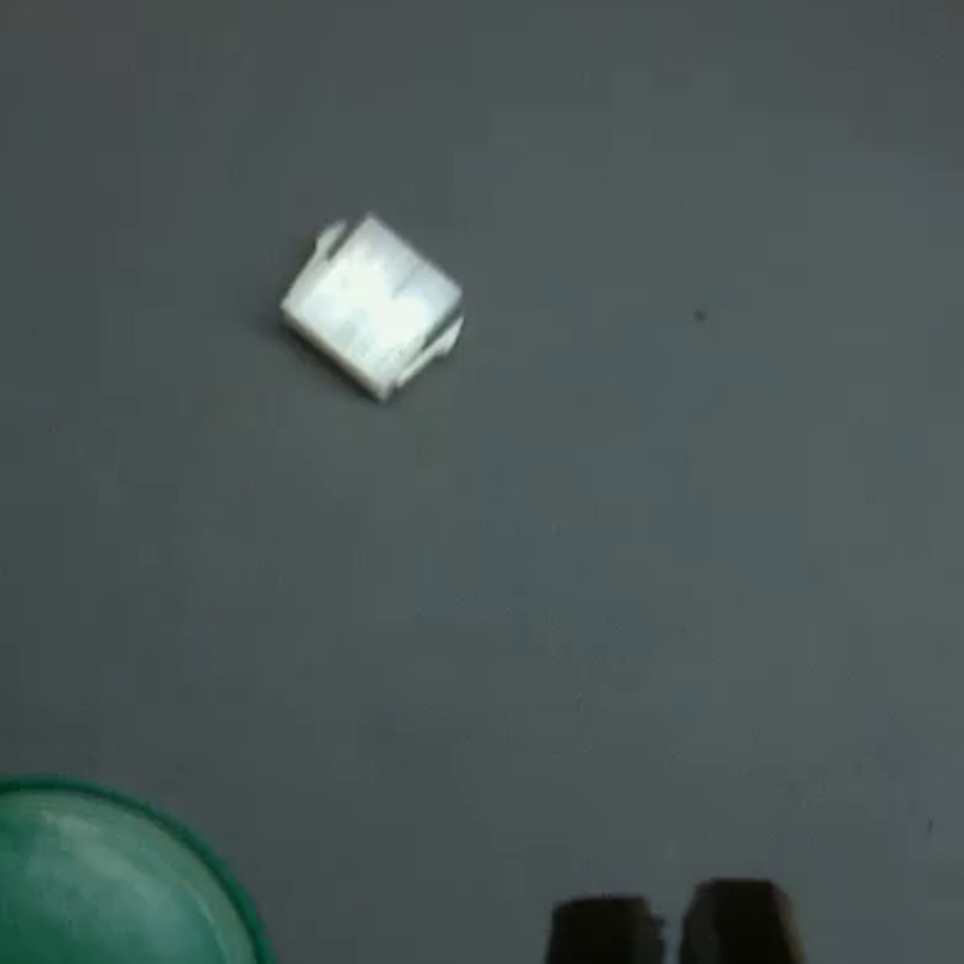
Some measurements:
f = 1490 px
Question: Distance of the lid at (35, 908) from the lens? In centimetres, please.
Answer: The depth is 25.3 cm.

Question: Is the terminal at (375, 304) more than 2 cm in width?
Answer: yes

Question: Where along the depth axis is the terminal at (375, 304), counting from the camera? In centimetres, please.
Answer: About 27.6 cm.

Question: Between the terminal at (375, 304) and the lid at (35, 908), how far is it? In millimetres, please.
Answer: Close to 118 mm.

